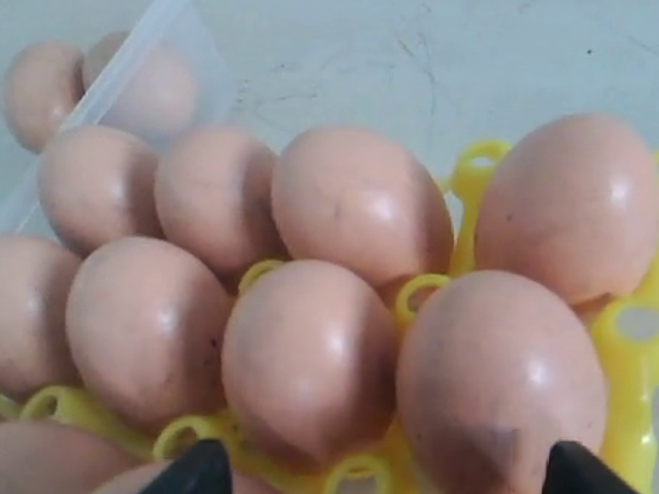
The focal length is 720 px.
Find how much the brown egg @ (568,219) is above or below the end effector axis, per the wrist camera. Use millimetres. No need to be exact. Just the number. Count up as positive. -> +33
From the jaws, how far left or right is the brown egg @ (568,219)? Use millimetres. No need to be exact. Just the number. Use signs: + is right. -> +39
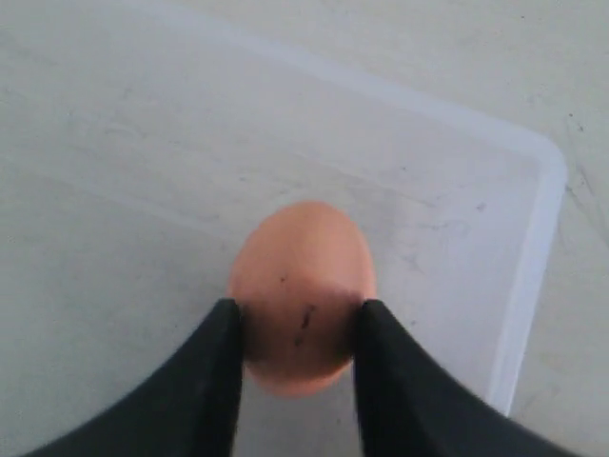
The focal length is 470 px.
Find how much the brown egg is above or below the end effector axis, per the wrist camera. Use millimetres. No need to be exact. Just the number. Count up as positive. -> +18
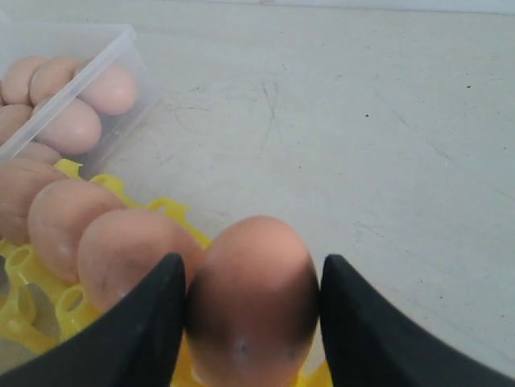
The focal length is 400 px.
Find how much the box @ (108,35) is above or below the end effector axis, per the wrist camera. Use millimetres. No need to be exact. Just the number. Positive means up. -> +66
